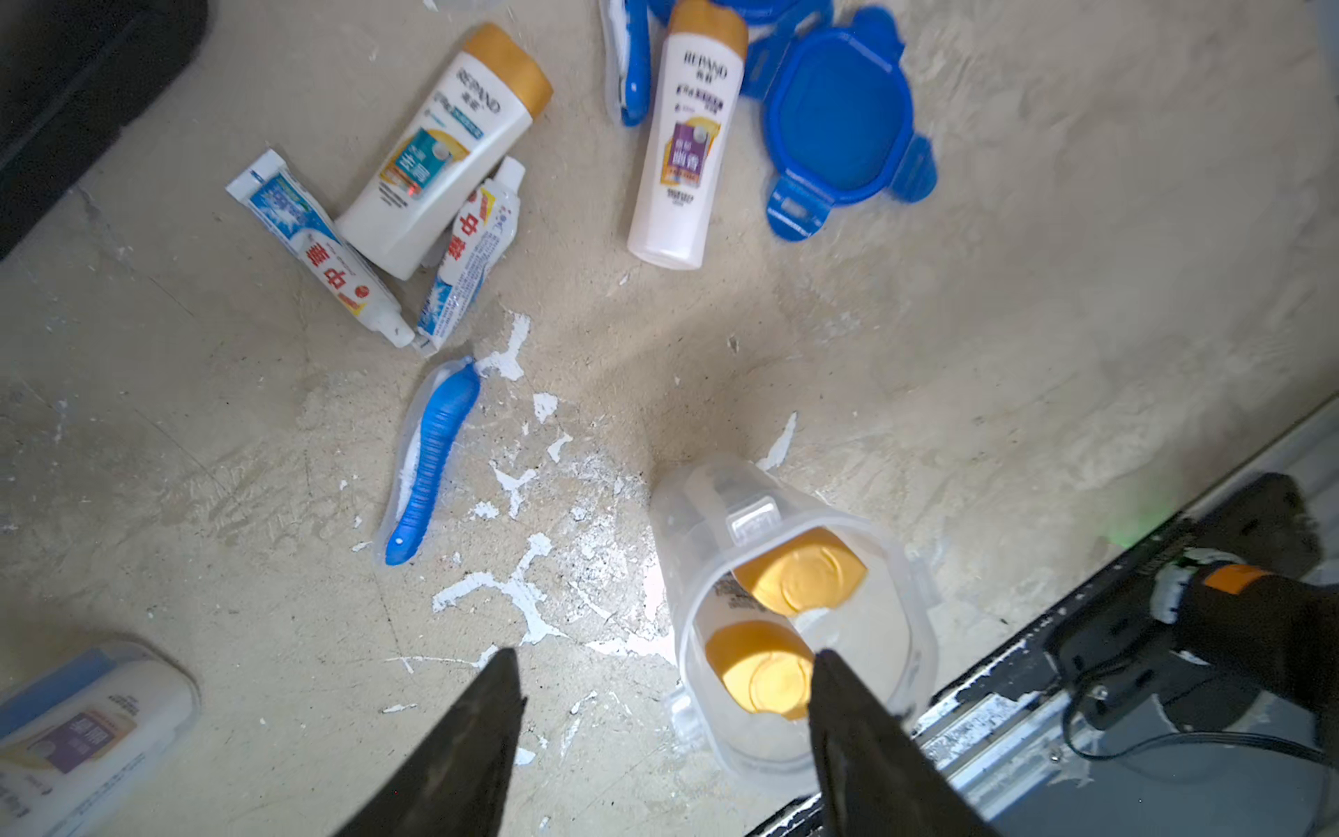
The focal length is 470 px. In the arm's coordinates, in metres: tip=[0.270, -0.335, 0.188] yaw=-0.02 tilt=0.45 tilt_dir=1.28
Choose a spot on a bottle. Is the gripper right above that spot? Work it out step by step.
Bottle: pixel (708, 33)
Going straight down, the gripper lands at: (626, 495)
Offset right in the picture ≈ 0.040 m
Offset up in the picture ≈ 0.221 m
Picture right, in the arm's axes = (cos(yaw), sin(yaw)) = (cos(-0.02), sin(-0.02)) = (1.000, -0.020)
Picture up, in the arm's axes = (-sin(yaw), cos(yaw)) = (0.020, 1.000)
Move = offset right × picture right + offset up × picture up = 0.040 × (1.000, -0.020) + 0.221 × (0.020, 1.000) = (0.044, 0.220) m
Goal = tip + move = (0.270, -0.335) + (0.044, 0.220) = (0.314, -0.115) m
Distance to move = √(0.044² + 0.220²) = 0.224 m
Lined up (within 0.02 m)? 0.224 ≥ 0.02, so no
